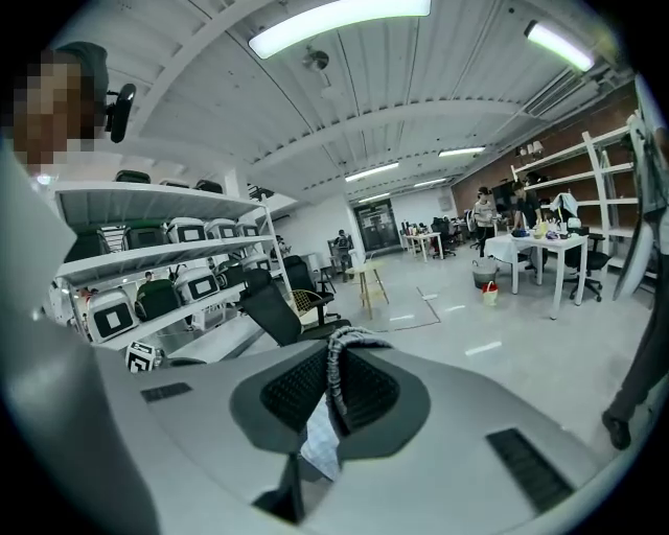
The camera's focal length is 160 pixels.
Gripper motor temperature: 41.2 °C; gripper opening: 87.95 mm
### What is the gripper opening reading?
The gripper opening reads 87.95 mm.

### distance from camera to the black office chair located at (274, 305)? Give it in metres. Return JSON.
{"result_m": 1.21}

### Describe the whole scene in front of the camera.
This is a wide fisheye view of a bright indoor workspace with a white ceiling, strip lights and a shiny pale floor. Shelves holding pale and dark cases stand on the left, while a cluttered white table and more shelving are on the right. Several people and office chairs are spread around the room.

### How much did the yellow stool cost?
The photo can't show what the stool cost, so I can't tell.

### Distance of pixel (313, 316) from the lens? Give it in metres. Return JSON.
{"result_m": 1.71}

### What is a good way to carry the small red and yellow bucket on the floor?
Keep it upright and lift it gently.

